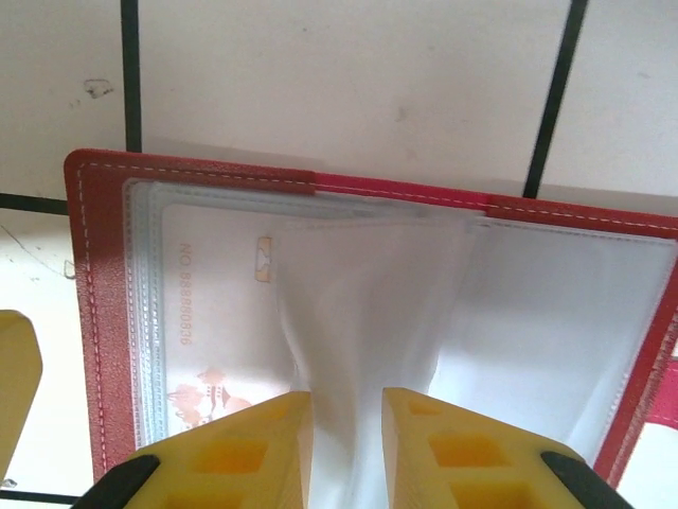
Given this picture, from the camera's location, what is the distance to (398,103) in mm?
99

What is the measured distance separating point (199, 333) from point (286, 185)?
0.044 meters

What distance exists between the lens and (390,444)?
0.272 ft

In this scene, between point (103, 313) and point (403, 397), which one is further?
point (103, 313)

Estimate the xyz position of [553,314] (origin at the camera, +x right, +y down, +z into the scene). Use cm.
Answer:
(5.6, 1.4, 10.9)

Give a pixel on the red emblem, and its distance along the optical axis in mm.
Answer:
(207, 398), 114 mm

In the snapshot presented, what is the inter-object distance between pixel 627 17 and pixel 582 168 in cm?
3.3

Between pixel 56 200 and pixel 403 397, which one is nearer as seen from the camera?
pixel 403 397

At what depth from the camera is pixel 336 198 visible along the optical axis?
0.327 feet

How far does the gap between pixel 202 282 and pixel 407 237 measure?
0.051 metres

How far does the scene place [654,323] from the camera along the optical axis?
0.364 ft

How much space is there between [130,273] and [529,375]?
109 mm

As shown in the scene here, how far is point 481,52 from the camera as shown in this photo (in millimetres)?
95

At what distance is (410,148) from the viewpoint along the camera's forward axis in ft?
0.335

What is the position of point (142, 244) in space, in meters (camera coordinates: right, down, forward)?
(-0.048, -0.004, 0.103)

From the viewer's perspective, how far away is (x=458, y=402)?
11.6cm

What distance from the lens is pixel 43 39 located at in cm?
9.5
